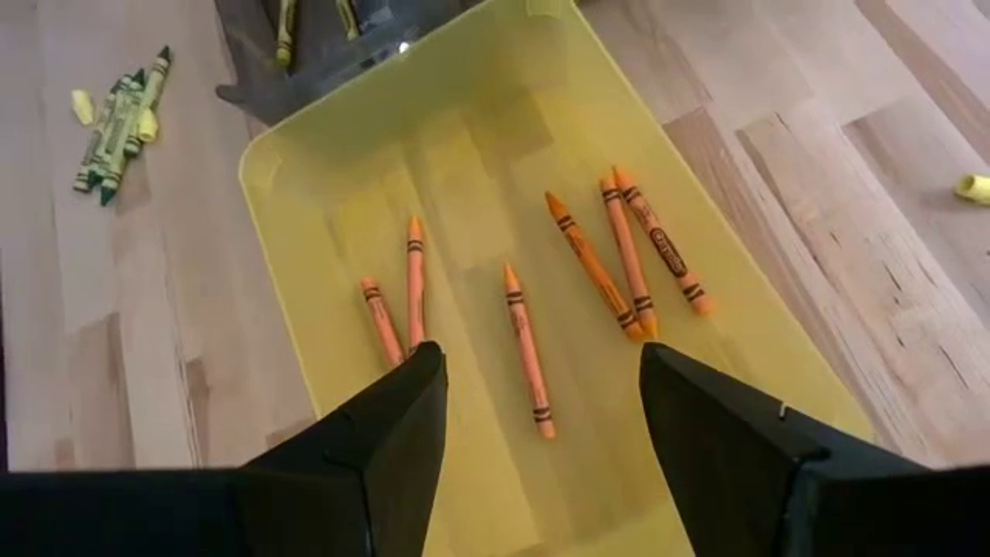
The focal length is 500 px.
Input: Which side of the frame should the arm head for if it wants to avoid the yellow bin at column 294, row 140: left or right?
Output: right
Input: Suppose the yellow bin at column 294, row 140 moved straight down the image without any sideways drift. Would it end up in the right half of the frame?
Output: no
